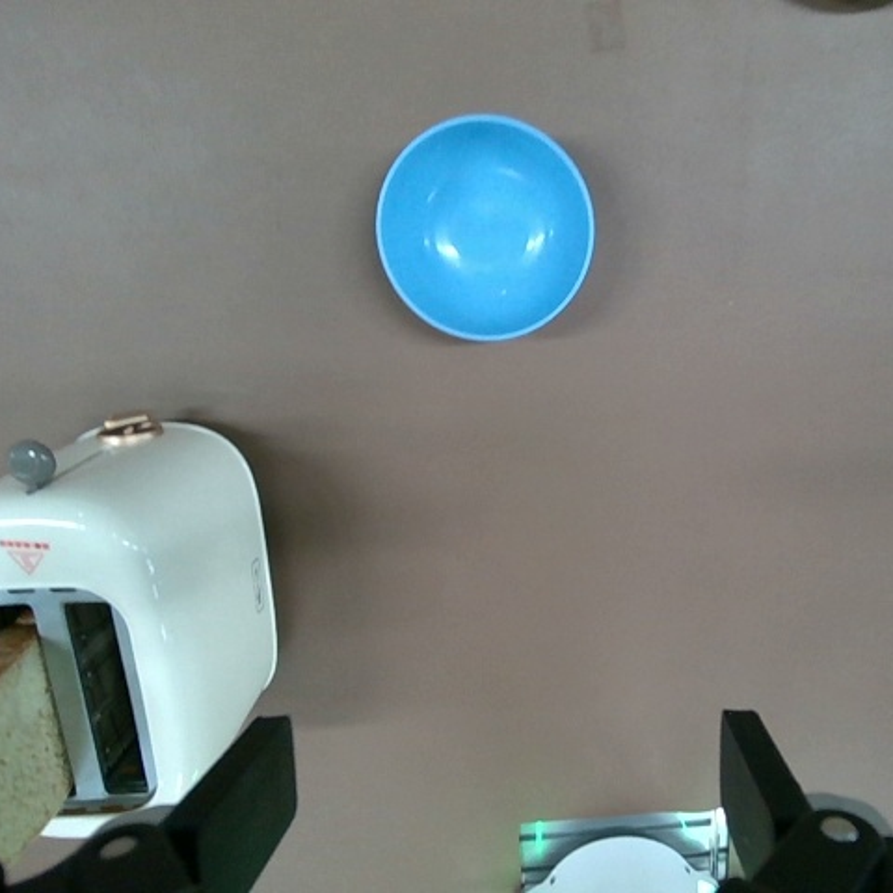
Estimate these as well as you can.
> For a two-finger grasp, how wide is the glossy sky-blue bowl at (486, 224)? (in centimeters)
13.6 cm
> Which of the glossy sky-blue bowl at (486, 224) or the toaster at (123, 534) is the shorter distance from the camera?
The toaster
